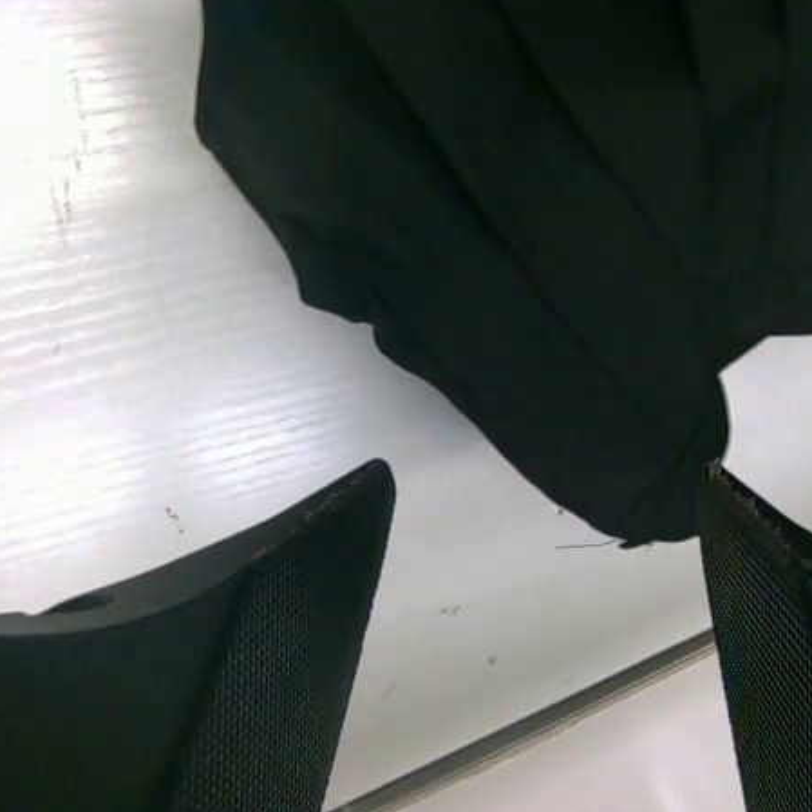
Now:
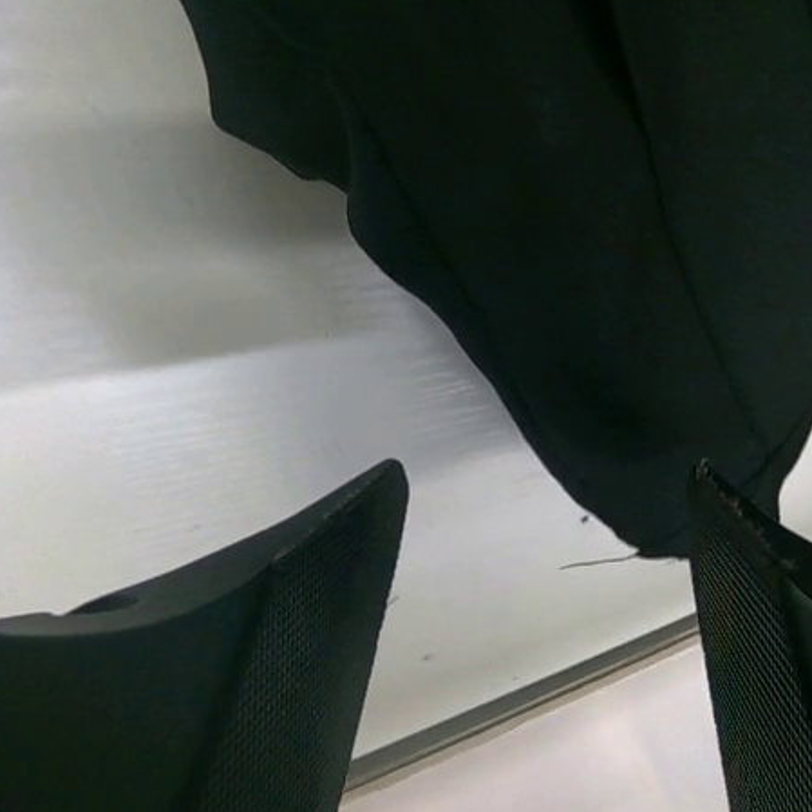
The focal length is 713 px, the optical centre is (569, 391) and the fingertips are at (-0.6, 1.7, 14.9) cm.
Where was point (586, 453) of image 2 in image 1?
[544, 451]
